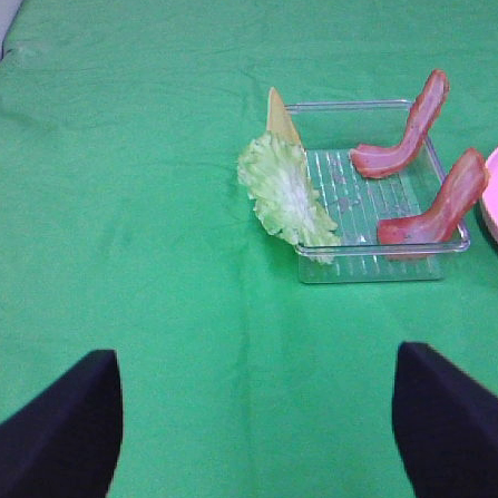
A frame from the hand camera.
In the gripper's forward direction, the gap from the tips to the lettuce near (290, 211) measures 30.5 centimetres.
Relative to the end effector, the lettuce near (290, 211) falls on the right.
